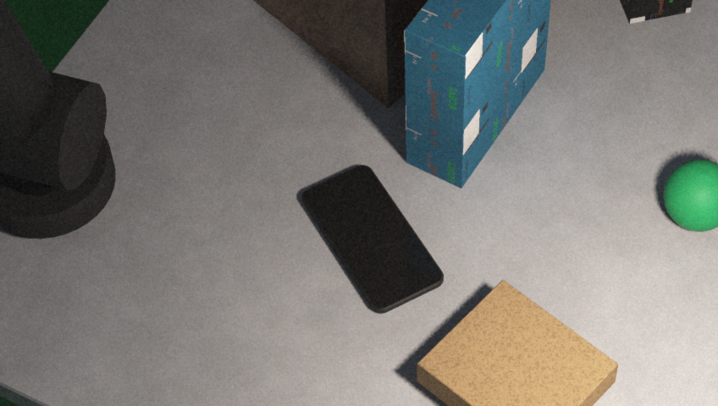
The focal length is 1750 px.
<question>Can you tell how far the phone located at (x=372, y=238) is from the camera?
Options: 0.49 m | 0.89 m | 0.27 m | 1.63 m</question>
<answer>1.63 m</answer>
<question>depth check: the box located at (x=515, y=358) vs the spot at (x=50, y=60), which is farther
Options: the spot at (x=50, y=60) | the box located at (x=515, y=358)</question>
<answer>the spot at (x=50, y=60)</answer>
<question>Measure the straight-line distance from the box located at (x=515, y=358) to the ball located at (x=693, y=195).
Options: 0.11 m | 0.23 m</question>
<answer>0.23 m</answer>
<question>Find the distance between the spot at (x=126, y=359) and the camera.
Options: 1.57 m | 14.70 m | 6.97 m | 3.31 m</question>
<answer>1.57 m</answer>
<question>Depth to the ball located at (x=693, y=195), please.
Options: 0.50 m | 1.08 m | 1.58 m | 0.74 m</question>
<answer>1.58 m</answer>
